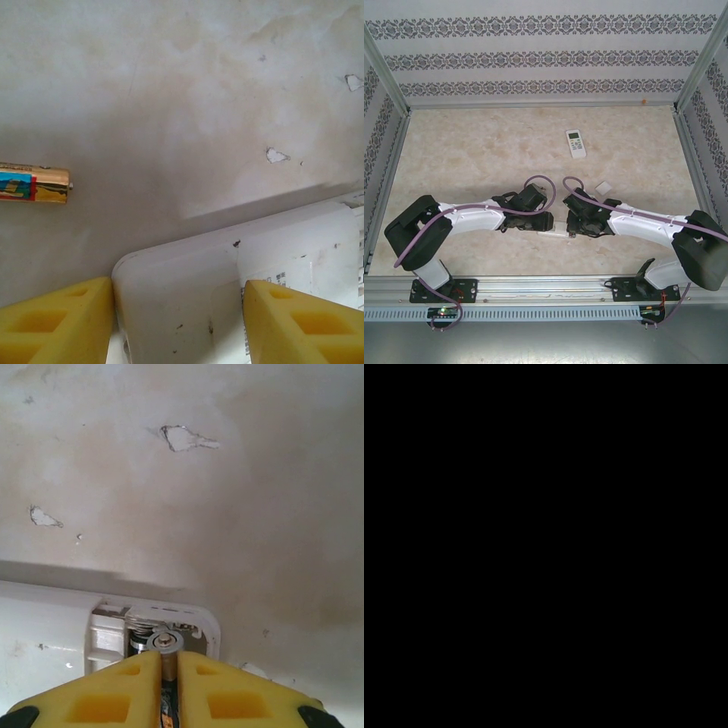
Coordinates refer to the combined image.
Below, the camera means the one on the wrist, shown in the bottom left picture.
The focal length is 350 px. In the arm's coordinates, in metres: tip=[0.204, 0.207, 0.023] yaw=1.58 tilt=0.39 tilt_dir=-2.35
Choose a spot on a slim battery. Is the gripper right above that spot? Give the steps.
Slim battery: at (166, 641)
Going straight down, the gripper lands at: (184, 640)
Error right in the picture ≈ -0.002 m
Error up in the picture ≈ 0.007 m
Picture right, in the arm's axes = (cos(yaw), sin(yaw)) = (cos(1.58), sin(1.58)) = (-0.009, 1.000)
Picture up, in the arm's axes = (-sin(yaw), cos(yaw)) = (-1.000, -0.009)
Move = error right · picture right + error up · picture up = -0.002 · (-0.009, 1.000) + 0.007 · (-1.000, -0.009) = (-0.007, -0.002) m
Target = tip + move = (0.204, 0.207) + (-0.007, -0.002) = (0.197, 0.205) m
Length of the move = √((-0.007)² + (-0.002)²) = 0.007 m
Lined up (within 0.02 m)? 0.007 < 0.02, so yes
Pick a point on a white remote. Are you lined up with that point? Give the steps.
White remote: at (6, 631)
Going straight down, the gripper lands at: (184, 640)
Error right in the picture ≈ -0.050 m
Error up in the picture ≈ 0.005 m
Picture right, in the arm's axes = (cos(yaw), sin(yaw)) = (cos(1.58), sin(1.58)) = (-0.009, 1.000)
Picture up, in the arm's axes = (-sin(yaw), cos(yaw)) = (-1.000, -0.009)
Move = error right · picture right + error up · picture up = -0.050 · (-0.009, 1.000) + 0.005 · (-1.000, -0.009) = (-0.005, -0.050) m
Target = tip + move = (0.204, 0.207) + (-0.005, -0.050) = (0.199, 0.157) m
Length of the move = √((-0.005)² + (-0.050)²) = 0.050 m
Lined up (within 0.02 m)? 0.050 ≥ 0.02, so no
